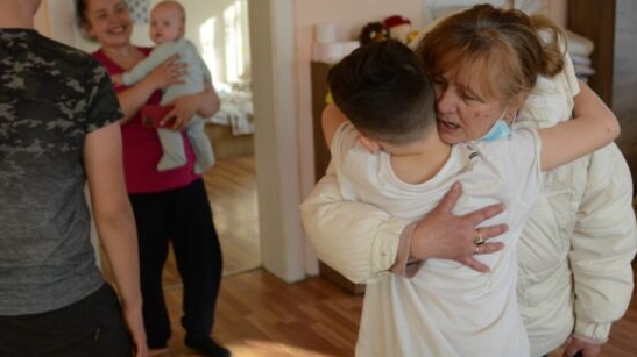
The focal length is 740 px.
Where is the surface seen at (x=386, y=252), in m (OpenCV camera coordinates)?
(0.10, 0.11, 1.06)

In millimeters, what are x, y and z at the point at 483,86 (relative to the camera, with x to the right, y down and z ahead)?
(248, -138, 1086)

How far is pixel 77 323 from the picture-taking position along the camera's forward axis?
1394 millimetres

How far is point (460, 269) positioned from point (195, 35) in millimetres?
6867

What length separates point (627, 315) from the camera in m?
3.20

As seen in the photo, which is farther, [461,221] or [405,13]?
[405,13]

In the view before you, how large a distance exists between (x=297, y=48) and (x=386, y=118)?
2569mm

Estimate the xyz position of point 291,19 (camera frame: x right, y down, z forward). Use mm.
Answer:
(-125, -750, 3452)

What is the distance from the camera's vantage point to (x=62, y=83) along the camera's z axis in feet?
4.28

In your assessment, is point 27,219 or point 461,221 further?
point 27,219

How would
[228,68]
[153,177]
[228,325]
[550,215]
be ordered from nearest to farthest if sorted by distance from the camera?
1. [550,215]
2. [153,177]
3. [228,325]
4. [228,68]

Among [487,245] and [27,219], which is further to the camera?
[27,219]

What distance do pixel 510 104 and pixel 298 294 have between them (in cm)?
256

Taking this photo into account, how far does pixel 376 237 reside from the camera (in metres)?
1.06

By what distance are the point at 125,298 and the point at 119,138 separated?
33 centimetres

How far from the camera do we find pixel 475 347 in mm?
1130

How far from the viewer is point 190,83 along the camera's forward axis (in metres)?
2.65

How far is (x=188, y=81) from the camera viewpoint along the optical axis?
2636 mm

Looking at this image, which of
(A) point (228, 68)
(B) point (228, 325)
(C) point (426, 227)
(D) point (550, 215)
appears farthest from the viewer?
(A) point (228, 68)

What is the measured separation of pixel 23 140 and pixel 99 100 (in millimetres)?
144

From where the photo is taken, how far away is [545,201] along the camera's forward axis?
51.2 inches

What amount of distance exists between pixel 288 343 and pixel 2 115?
6.54 feet

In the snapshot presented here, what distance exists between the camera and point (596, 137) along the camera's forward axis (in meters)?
1.22
